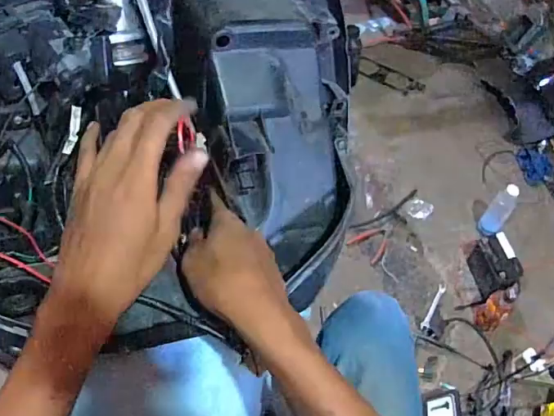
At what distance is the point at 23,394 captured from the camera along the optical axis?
277 mm

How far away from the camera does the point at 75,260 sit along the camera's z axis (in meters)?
0.312

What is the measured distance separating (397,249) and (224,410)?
793mm

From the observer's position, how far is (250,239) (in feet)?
1.294

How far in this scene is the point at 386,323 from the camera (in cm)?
52.4

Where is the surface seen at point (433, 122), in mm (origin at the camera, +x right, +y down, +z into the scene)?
(456, -254, 1401)

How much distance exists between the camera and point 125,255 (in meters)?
0.318

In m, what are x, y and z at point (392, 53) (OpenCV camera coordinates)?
(0.382, -0.513, 1.579)

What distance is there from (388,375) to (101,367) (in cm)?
28.5

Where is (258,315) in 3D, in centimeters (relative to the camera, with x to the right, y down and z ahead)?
(-1.3, 7.3, 33.7)

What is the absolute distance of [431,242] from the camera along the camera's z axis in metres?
1.174

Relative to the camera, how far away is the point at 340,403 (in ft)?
1.040

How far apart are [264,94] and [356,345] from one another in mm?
270

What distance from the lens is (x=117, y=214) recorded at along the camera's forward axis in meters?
0.314

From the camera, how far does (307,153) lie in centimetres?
44.7
